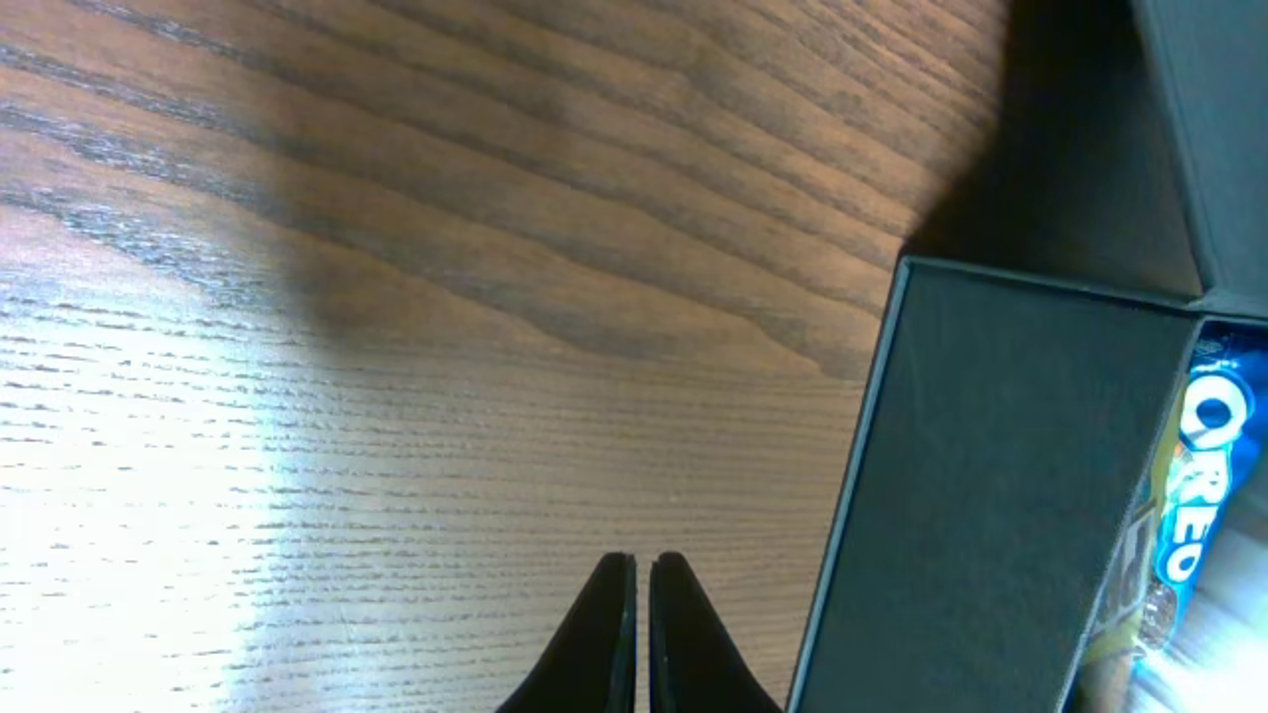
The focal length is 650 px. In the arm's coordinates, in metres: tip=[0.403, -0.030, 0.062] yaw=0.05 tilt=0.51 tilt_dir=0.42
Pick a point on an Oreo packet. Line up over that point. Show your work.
Oreo packet: pixel (1217, 424)
Spot straight below the gripper: (496, 419)
Error right in the picture ≈ 0.279 m
Error up in the picture ≈ -0.035 m
Picture right, in the arm's axes = (cos(yaw), sin(yaw)) = (cos(0.05), sin(0.05)) = (0.999, 0.050)
Picture up, in the arm's axes = (-sin(yaw), cos(yaw)) = (-0.050, 0.999)
Move = error right × picture right + error up × picture up = 0.279 × (0.999, 0.050) + (-0.035) × (-0.050, 0.999) = (0.280, -0.021) m
New position = tip + move = (0.403, -0.030) + (0.280, -0.021) = (0.683, -0.051) m
Length of the move = √(0.280² + (-0.021)²) = 0.281 m
Lined up to begin with (within 0.02 m)? 0.281 ≥ 0.02, so no
